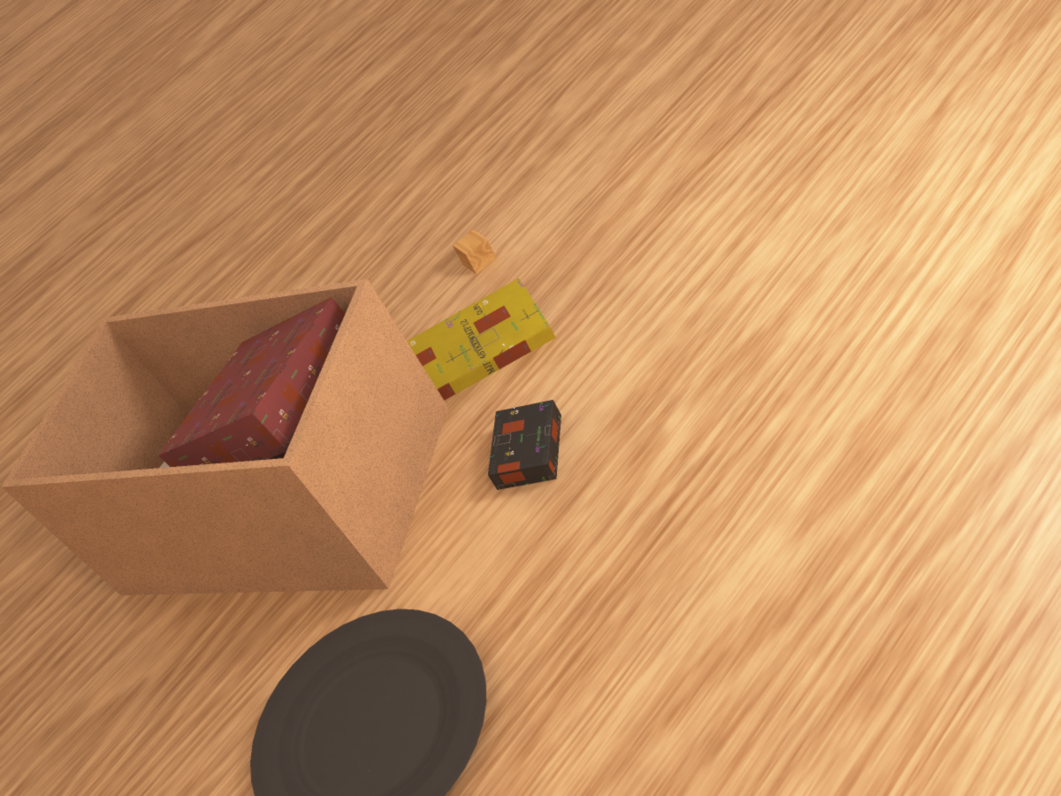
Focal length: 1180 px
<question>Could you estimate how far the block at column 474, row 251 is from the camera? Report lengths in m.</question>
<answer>approximately 1.6 meters</answer>
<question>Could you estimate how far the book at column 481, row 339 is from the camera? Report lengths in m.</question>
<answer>approximately 1.5 meters</answer>
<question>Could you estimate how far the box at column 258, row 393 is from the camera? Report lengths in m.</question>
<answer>approximately 1.2 meters</answer>
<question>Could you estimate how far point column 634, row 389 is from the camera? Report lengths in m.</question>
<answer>approximately 1.3 meters</answer>
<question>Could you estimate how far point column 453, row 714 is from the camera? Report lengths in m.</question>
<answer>approximately 1.1 meters</answer>
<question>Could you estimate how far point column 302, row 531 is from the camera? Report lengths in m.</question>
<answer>approximately 1.2 meters</answer>
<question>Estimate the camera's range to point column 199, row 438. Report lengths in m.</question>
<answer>approximately 1.2 meters</answer>
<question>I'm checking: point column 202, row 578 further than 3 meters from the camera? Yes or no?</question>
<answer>no</answer>
